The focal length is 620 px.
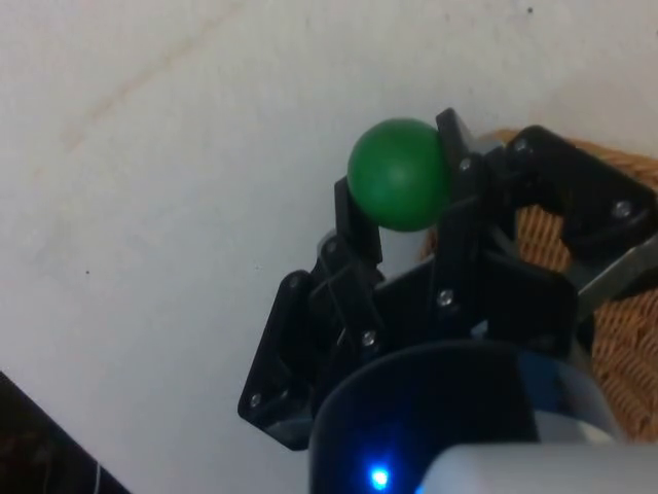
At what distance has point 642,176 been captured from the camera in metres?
0.328

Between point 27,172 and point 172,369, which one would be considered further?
point 172,369

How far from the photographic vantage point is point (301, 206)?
1.465 feet

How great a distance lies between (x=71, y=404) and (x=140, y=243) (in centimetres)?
21.1

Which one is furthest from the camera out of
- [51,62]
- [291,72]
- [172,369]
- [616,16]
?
[172,369]

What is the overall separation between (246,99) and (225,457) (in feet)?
1.132

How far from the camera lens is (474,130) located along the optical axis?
0.395 m

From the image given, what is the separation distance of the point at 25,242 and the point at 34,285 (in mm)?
42

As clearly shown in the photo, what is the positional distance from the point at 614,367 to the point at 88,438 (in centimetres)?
48.2

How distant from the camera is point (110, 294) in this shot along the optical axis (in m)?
0.526

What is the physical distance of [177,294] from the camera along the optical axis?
51.1 centimetres

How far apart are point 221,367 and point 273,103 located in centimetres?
24.0

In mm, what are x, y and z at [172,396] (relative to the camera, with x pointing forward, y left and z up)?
(569, 144, -126)

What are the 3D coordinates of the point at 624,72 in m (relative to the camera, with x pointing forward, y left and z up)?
(0.359, -0.167, 0.106)

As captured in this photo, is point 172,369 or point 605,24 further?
point 172,369

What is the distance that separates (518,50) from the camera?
0.367 m

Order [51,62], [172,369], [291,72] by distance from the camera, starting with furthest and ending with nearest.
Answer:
[172,369] > [51,62] > [291,72]

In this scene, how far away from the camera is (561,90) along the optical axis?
371 mm

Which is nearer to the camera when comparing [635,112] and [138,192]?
[635,112]

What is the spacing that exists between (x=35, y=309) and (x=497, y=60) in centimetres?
43.1

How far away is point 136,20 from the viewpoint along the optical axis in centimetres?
40.8

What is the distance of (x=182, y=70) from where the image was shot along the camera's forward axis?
0.418 meters

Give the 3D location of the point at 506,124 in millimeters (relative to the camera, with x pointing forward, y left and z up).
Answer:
(388, -108, 83)
